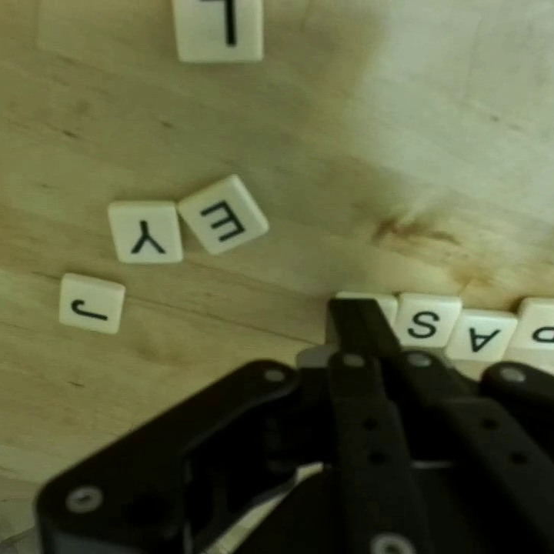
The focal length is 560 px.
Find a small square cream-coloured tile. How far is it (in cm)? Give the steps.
Pixel: (91, 297)
Edge pixels: (60, 297), (122, 310)
Span in pixels = sqrt((122 - 60)^2 + (310 - 297)^2) = 63 px
Physical span: about 1.9 cm
Distance = focal length * physical span / span in pixels = 560 * 1.9 / 63 = 16.9 cm
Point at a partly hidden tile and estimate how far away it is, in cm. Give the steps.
Pixel: (485, 325)
Edge pixels: (451, 333), (511, 337)
Span in pixels = sqrt((511 - 451)^2 + (337 - 333)^2) = 60 px
Physical span: about 1.8 cm
Distance = focal length * physical span / span in pixels = 560 * 1.8 / 60 = 16.8 cm
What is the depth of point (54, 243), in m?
0.165
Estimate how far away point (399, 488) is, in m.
0.079
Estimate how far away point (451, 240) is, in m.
0.159
